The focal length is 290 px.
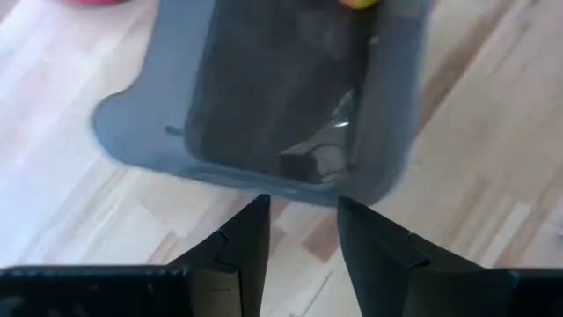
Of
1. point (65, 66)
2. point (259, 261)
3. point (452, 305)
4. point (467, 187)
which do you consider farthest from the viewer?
point (65, 66)

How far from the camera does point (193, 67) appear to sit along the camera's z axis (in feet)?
0.690

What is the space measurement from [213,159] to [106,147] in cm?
8.1

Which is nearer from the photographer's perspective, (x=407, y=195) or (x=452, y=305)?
(x=452, y=305)

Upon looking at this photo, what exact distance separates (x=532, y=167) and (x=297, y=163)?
0.526 ft

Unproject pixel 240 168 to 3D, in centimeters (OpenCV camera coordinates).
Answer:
(-3.0, 0.5, 20.1)

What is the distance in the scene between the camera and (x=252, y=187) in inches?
7.86

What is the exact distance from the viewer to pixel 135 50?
215mm

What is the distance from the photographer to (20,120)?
21.4cm

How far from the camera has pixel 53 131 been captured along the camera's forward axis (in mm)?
212

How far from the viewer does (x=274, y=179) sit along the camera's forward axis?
19.9 centimetres

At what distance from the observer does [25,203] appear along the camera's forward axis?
0.207 metres

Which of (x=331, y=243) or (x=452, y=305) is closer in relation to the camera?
(x=452, y=305)

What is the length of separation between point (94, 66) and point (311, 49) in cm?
16.6

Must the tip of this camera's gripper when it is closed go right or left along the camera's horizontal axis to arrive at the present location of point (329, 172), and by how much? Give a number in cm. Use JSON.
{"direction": "right", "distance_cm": 2.2}

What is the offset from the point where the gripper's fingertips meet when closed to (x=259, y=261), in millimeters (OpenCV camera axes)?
(-17, 9, -30)

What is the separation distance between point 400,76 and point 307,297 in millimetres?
166

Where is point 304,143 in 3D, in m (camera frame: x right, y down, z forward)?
(0.015, -0.012, 0.200)

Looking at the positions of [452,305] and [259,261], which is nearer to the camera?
[452,305]

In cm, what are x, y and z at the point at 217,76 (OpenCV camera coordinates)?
(-4.8, -6.2, 20.8)

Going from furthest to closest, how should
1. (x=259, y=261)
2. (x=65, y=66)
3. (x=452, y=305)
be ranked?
1. (x=65, y=66)
2. (x=259, y=261)
3. (x=452, y=305)

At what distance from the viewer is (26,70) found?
21.8 cm

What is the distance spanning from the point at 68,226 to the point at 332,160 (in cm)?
19.6

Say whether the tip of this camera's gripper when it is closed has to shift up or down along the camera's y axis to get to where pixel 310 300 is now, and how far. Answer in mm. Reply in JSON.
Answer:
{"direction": "down", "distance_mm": 75}

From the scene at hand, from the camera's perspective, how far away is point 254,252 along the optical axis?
2.79 inches

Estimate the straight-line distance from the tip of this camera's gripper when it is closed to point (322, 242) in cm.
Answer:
9.4

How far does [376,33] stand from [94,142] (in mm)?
222
